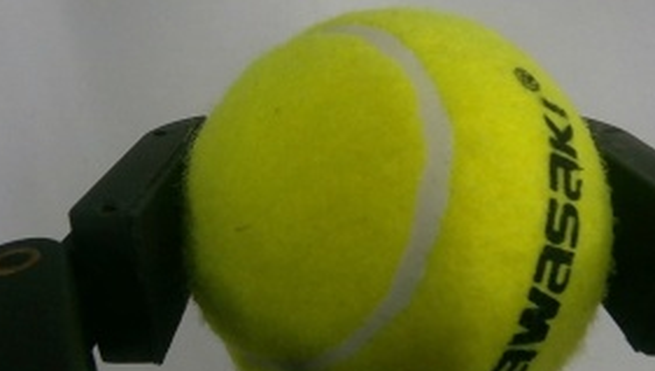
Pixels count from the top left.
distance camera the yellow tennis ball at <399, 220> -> 2.5 in
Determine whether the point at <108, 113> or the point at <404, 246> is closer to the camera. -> the point at <404, 246>
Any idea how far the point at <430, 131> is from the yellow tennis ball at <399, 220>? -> 0.5 in
